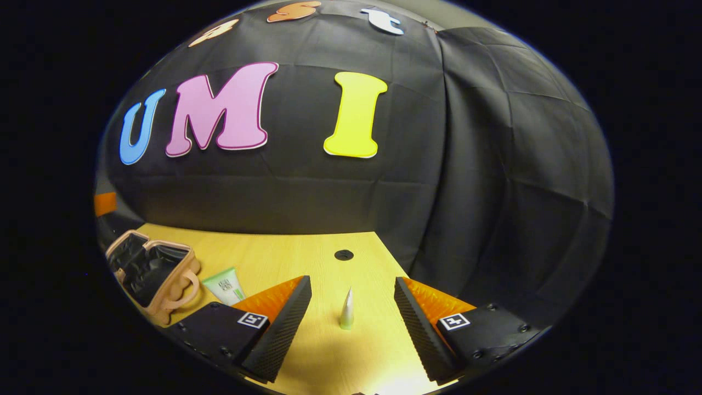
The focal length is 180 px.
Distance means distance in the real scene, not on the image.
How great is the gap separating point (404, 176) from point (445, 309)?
1.770ft

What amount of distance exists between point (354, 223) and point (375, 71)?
59.0 centimetres

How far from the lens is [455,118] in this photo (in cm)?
52.0

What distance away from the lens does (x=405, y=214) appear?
63.8 centimetres

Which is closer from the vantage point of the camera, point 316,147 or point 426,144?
point 316,147

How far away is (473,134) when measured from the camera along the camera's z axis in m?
0.488

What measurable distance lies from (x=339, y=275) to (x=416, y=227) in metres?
0.404

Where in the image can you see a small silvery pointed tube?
(346, 310)

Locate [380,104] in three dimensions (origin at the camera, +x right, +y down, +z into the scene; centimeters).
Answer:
(8.8, -33.6, 45.4)

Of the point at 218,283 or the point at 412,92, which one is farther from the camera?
the point at 412,92

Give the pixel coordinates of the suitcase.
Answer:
(159, 274)

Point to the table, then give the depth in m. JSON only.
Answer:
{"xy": [285, 258], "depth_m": 0.448}

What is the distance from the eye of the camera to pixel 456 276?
55.6 centimetres

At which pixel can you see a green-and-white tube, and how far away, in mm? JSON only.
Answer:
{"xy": [225, 285], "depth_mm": 170}

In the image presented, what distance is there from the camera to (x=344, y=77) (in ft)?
1.268

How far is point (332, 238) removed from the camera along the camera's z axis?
1.906ft

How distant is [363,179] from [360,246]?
0.239 m

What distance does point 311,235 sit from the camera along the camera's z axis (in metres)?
0.588

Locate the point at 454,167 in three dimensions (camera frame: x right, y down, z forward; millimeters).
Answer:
(380, -147, 559)

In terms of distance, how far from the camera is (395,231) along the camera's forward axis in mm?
660

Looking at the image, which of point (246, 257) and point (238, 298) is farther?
point (246, 257)
